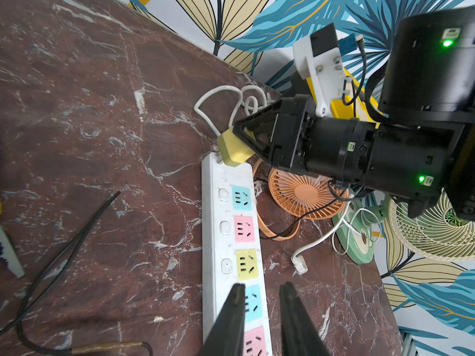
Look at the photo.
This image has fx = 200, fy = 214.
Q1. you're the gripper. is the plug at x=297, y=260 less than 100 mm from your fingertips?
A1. no

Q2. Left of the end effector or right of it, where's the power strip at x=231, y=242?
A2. left

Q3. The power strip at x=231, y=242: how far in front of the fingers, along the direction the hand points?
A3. approx. 129 mm

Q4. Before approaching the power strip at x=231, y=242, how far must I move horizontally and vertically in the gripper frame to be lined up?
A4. 38 mm left; 96 mm down

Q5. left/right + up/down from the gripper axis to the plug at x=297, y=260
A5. 59 mm right; 179 mm down

